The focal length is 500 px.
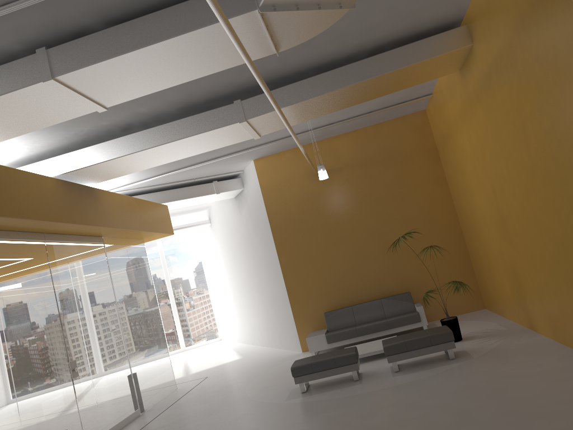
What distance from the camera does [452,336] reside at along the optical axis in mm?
7047

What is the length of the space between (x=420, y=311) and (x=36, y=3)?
26.7 feet

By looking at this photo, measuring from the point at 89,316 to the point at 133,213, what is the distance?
2255mm

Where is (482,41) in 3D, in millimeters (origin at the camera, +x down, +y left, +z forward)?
(-2188, -2477, 6268)

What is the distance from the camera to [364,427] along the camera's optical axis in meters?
5.25

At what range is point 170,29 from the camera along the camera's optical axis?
455cm

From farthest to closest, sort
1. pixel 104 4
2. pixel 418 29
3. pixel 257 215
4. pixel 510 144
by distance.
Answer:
pixel 257 215 → pixel 418 29 → pixel 510 144 → pixel 104 4

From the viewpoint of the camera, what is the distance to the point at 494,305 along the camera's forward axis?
31.5 feet

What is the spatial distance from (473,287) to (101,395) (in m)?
7.53

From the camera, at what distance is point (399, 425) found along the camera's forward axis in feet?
16.6

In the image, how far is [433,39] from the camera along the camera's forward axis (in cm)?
673

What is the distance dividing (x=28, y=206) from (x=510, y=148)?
20.7 feet

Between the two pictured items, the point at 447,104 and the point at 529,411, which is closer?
the point at 529,411

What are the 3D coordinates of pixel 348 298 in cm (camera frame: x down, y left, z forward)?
(185, -138, 1095)

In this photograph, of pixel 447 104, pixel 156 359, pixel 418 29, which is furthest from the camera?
pixel 156 359

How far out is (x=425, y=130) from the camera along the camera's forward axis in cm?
1097

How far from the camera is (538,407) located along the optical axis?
4.56 meters

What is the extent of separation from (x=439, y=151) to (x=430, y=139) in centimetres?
37

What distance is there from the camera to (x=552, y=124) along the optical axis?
4.94 meters

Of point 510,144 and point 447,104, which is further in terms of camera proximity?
point 447,104

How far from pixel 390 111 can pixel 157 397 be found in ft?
24.4

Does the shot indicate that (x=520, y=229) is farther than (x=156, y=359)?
No

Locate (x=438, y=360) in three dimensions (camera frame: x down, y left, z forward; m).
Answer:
(2.12, -2.22, 7.24)
